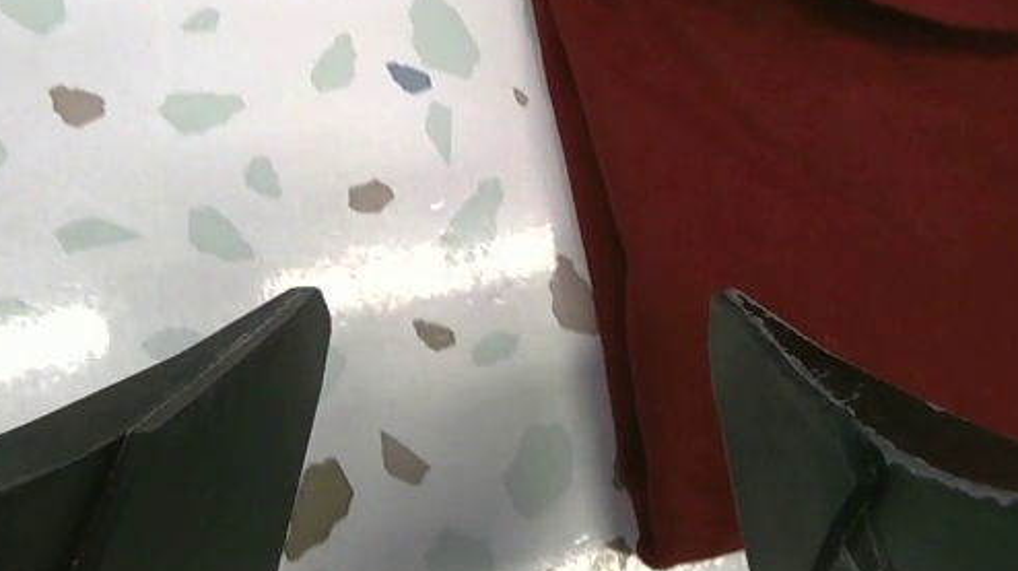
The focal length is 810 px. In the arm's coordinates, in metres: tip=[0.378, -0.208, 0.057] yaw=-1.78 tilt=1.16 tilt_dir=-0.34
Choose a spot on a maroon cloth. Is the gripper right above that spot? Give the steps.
Maroon cloth: at (868, 81)
Spot straight below the gripper: (467, 333)
Gap right in the image ~ 0.117 m
Gap up in the image ~ 0.076 m
Image right, in the arm's axes = (cos(yaw), sin(yaw)) = (cos(-1.78), sin(-1.78)) = (-0.208, -0.978)
Image up, in the arm's axes = (-sin(yaw), cos(yaw)) = (0.978, -0.208)
Move = gap right * image right + gap up * image up = 0.117 * (-0.208, -0.978) + 0.076 * (0.978, -0.208) = (0.050, -0.130) m
Goal = tip + move = (0.378, -0.208) + (0.050, -0.130) = (0.428, -0.338) m
Length of the move = sqrt(0.050**2 + (-0.130)**2) = 0.139 m
Lined up (within 0.02 m)? 0.139 >= 0.02, so no
